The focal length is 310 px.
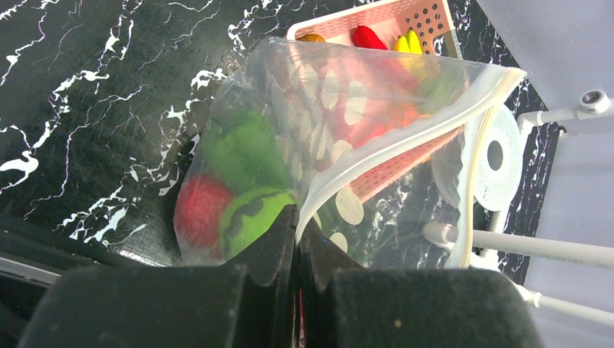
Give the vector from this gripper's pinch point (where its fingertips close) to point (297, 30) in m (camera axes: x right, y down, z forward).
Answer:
(-0.001, -0.169, 0.174)

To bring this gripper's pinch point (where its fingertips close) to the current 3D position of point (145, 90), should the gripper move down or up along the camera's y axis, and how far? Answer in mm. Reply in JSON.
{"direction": "up", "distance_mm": 107}

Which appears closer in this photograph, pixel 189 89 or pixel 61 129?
pixel 61 129

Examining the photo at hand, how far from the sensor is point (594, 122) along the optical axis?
0.824 metres

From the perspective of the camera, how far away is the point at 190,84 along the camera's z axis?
34.5 cm

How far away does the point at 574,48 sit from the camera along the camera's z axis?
671 millimetres

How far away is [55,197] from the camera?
28.3 cm

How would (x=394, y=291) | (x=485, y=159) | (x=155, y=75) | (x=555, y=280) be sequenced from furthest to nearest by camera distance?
(x=555, y=280) > (x=485, y=159) > (x=155, y=75) > (x=394, y=291)

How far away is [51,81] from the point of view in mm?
281

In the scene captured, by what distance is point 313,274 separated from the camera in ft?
0.237

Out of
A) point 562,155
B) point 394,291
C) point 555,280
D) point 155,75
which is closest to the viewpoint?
point 394,291

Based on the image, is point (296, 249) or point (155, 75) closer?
point (296, 249)

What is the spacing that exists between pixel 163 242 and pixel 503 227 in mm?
652

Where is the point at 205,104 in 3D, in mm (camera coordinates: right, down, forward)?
(-109, -82, 353)

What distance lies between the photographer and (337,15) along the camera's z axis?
13.73 inches

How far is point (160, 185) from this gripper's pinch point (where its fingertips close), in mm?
232

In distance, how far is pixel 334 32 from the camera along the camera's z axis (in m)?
0.418

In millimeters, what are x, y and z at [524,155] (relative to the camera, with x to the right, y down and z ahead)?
(543, -52, 753)

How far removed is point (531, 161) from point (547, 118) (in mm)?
135

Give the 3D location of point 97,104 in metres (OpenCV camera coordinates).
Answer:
(-0.197, -0.070, 0.299)

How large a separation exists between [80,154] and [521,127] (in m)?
0.828

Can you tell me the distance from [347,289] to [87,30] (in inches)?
14.50

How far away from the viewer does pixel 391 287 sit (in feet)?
0.105

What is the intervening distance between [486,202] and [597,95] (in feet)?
1.053

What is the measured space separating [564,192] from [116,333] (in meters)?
1.083

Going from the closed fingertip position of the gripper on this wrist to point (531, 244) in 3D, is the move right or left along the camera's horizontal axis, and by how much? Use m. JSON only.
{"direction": "right", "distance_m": 0.306}

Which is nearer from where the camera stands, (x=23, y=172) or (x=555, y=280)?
(x=23, y=172)
